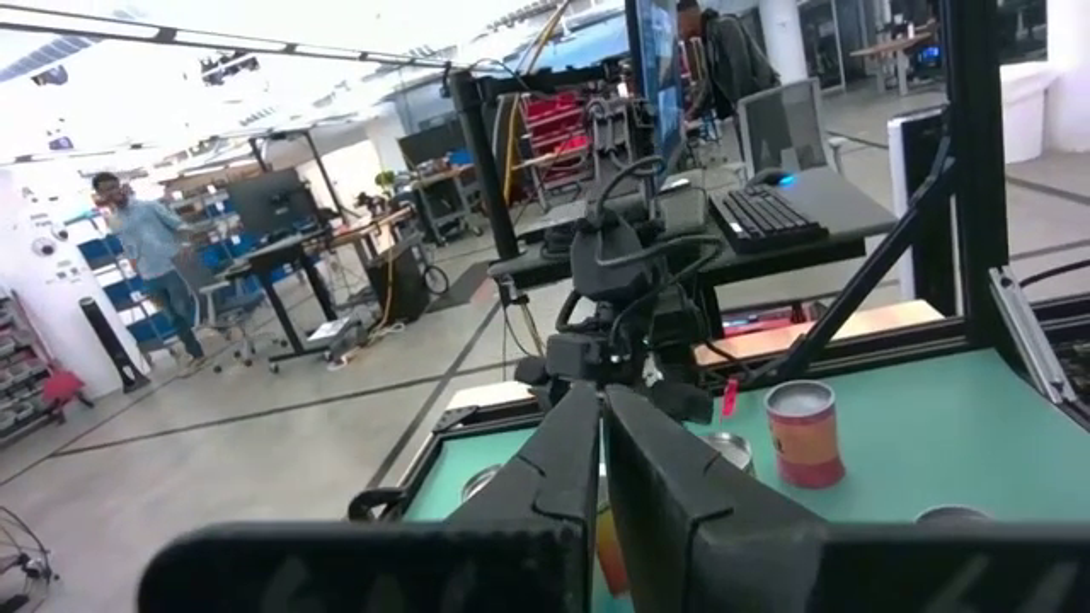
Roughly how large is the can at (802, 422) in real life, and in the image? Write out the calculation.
True size ≈ 10.2 cm
Endpoints: (796, 382), (813, 488)
Size in the image = √((813 − 796)² + (488 − 382)²) = 107 px
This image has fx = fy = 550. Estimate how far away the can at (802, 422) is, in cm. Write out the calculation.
Depth = focal length × true size / size in the image = 550 × 10.2 / 107 = 52.4 cm
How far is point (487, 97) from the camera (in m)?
1.128
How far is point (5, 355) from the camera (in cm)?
458.7
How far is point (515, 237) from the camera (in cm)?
121.4
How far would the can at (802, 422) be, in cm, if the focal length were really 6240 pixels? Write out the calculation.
Depth = focal length × true size / size in the image = 6240 × 10.2 / 107 = 594.8 cm
